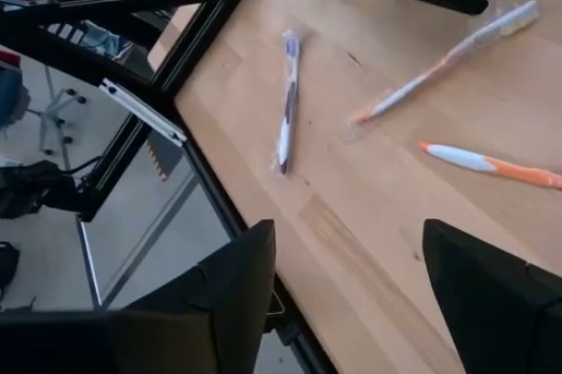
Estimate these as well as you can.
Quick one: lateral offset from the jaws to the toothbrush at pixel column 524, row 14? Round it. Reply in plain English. Something like 17cm to the right.
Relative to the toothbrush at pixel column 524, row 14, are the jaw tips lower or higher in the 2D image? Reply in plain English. The jaw tips are lower in the 2D image.
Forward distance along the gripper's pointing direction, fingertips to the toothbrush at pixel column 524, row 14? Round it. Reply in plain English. 24cm from the fingertips.
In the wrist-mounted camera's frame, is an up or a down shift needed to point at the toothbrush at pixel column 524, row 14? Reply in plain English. That's a move up.
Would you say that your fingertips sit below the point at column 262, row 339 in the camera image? No.
